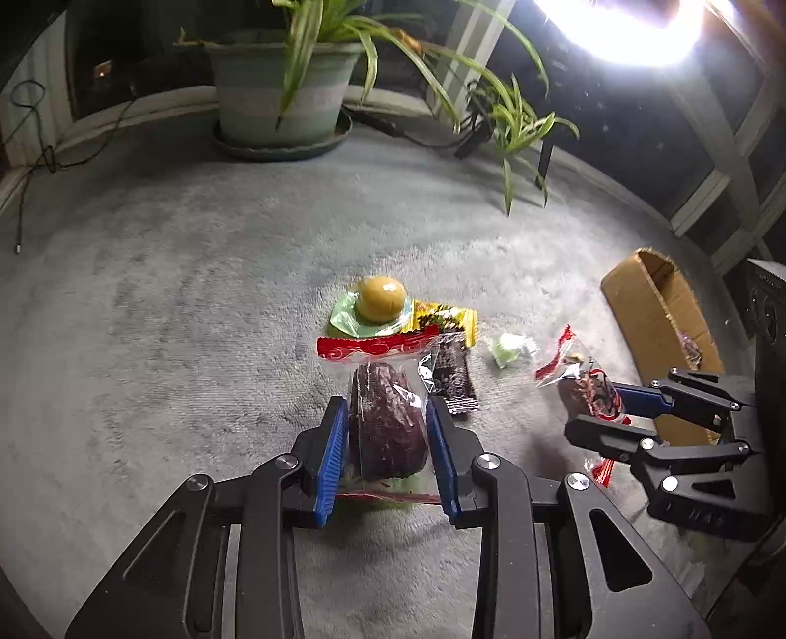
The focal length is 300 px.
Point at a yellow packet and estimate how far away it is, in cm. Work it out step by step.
Location: (444, 317)
Opposite edges: (412, 313), (476, 329)
Apparent span = √((476 − 412)² + (329 − 313)²) = 66 px
Physical span ≈ 4.3 cm
Distance = focal length × physical span / apparent span = 300 × 4.3 / 66 = 19.5 cm
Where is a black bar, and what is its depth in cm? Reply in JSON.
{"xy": [454, 375], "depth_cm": 16.6}
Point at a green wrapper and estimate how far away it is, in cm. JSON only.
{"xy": [345, 315], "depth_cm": 17.5}
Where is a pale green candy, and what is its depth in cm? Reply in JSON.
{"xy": [510, 347], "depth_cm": 18.5}
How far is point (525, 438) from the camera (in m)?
0.166
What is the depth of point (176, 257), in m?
0.166
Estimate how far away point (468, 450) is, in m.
0.084
